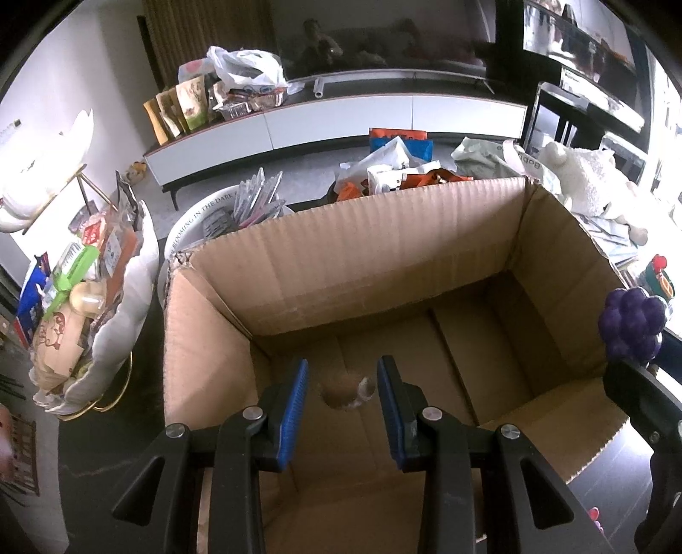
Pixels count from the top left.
[request] What's the 3D distance the open cardboard box at x=384, y=264 to the spot at pixel x=314, y=485 (millimetres)? Roughly is fine. Say it as you would aloud.
[reply] One hundred seventy-five millimetres
[request] What's the 3D distance the spot at pixel x=435, y=487 to the spot at pixel x=313, y=279 (millimetres)? Roughly is fine. Say it as you would aloud.
[reply] One hundred eighteen millimetres
[request] What's the 3D distance the spot at pixel x=406, y=81 to the spot at pixel x=138, y=194 (millimetres)? Roughly is fine. Say it as you would aloud.
[reply] Two thousand seventy-one millimetres
[request] What's the 3D distance the spot at pixel x=542, y=226 to the spot at pixel x=179, y=437 (millimetres)? Roughly is fine. Say it as you would aloud.
[reply] Two hundred twenty millimetres
